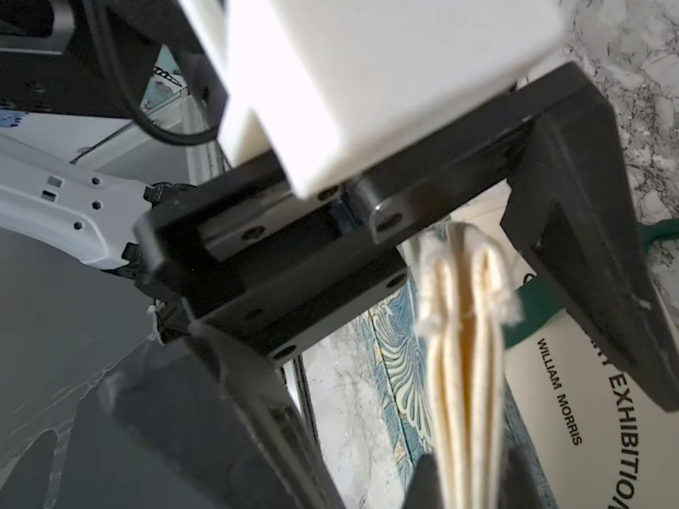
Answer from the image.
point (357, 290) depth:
0.143 m.
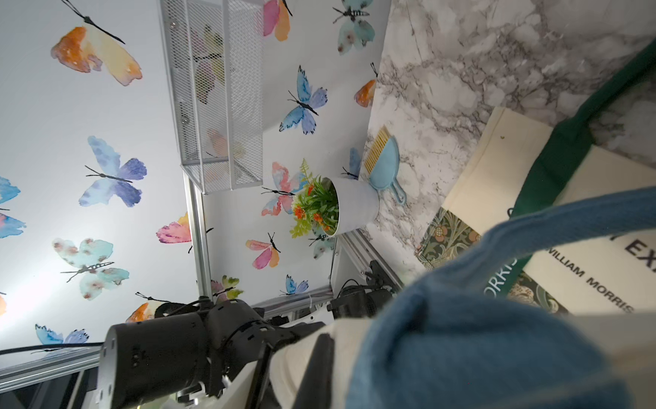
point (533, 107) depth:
0.286 m.
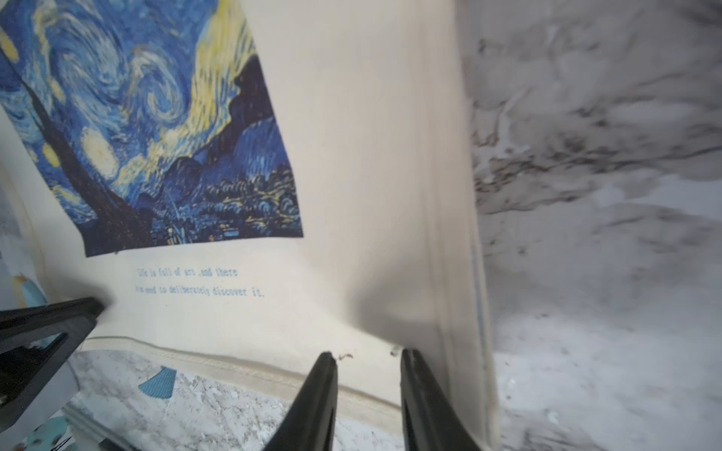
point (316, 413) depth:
0.068 m.
